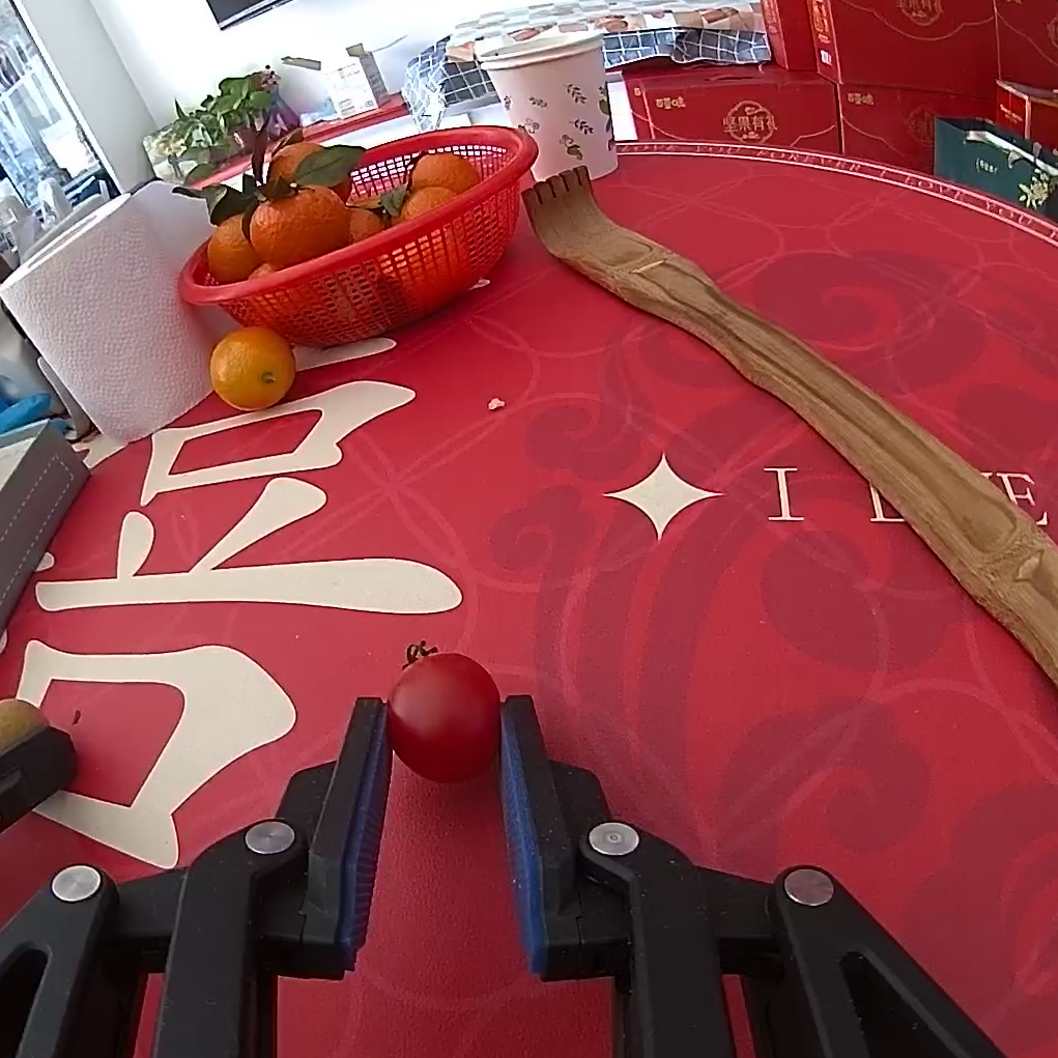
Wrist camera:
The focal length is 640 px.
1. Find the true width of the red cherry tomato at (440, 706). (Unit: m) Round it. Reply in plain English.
Width-wise, the red cherry tomato at (440, 706) comes in at 0.02 metres.
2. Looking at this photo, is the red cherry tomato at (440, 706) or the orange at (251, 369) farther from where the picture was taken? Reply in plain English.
As for the red cherry tomato at (440, 706) and the orange at (251, 369), the farther away is the orange.
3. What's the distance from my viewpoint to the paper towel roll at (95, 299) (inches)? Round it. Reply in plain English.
From where the picture was taken, the paper towel roll at (95, 299) is about 9 inches away.
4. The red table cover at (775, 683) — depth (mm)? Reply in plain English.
Relative to the camera, the red table cover at (775, 683) sits at a depth of 116 millimetres.
